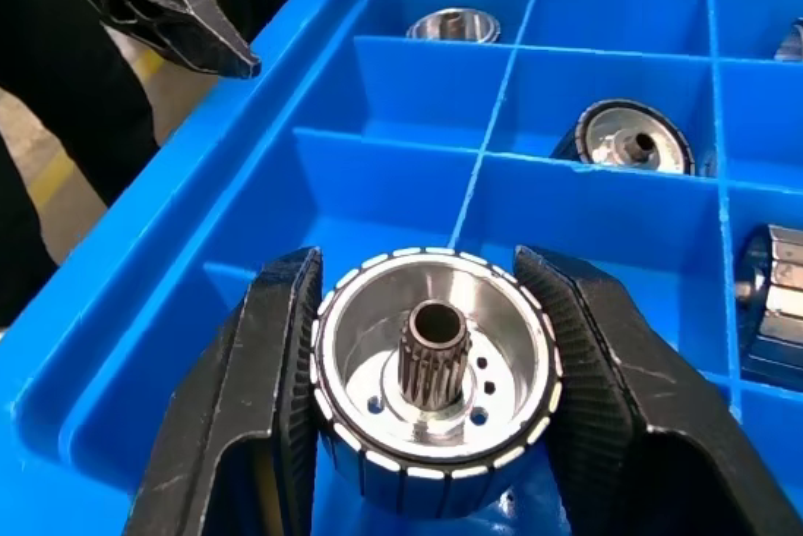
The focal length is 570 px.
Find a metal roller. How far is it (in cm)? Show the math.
Pixel: (432, 377)
Edge pixels: (435, 249), (435, 517)
Apparent size = 517 − 249 = 268 px
Physical size ≈ 3.8 cm
Depth = focal length × physical size ÷ apparent size = 570 × 3.8 ÷ 268 = 8.1 cm
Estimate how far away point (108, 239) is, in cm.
11.8
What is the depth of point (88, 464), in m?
0.101
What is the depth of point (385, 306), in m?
0.090
